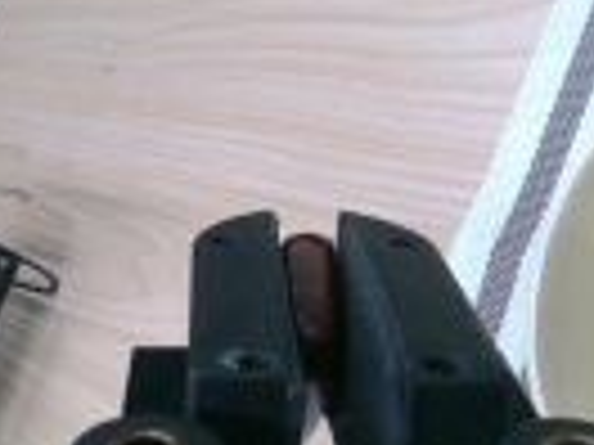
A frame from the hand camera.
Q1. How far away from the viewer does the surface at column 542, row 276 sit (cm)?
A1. It's roughly 20.7 cm from the lens.

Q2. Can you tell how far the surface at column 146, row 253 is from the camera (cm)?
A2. 43.3 cm or so.

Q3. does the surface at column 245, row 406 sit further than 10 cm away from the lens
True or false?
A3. false

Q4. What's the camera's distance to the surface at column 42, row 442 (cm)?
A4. Estimated at 42.8 cm.

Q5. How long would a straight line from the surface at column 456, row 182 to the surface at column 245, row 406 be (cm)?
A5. Close to 26.0 cm.

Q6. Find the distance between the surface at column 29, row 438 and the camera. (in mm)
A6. 438 mm.

